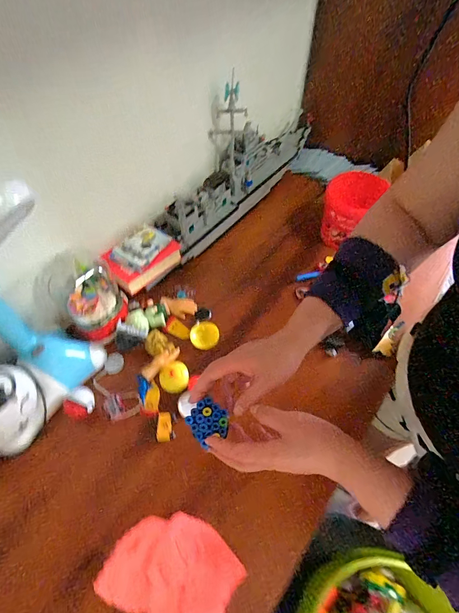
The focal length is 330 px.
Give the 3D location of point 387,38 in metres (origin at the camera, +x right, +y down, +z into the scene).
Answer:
(0.389, -0.660, 0.807)

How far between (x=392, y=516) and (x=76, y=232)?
2.356 ft

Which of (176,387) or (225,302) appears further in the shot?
(225,302)

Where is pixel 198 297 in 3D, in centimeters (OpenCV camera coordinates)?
(-6.2, -1.8, 65.7)

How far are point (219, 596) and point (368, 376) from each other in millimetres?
393

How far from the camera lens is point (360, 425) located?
1.881ft

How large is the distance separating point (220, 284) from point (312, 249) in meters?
0.212

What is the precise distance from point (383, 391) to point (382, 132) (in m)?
0.662

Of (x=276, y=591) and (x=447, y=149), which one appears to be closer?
(x=447, y=149)

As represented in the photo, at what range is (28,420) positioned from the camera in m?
0.474

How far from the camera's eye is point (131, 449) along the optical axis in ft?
1.640

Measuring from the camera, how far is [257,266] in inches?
27.77

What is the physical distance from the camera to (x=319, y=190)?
0.813 m

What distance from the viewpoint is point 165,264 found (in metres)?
0.614

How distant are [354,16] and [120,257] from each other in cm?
74.6

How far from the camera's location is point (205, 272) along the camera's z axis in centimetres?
69.3

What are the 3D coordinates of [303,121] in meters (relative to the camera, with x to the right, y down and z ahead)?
(0.192, -0.482, 0.852)

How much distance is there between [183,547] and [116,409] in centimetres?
21.9

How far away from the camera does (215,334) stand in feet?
1.978

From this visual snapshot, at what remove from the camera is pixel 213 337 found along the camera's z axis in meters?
0.599

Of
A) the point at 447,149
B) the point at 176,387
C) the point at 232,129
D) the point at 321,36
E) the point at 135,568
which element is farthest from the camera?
the point at 321,36

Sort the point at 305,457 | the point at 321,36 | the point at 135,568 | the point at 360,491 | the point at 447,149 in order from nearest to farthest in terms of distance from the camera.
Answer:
the point at 360,491 < the point at 305,457 < the point at 447,149 < the point at 135,568 < the point at 321,36

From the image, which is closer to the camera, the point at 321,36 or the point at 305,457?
the point at 305,457
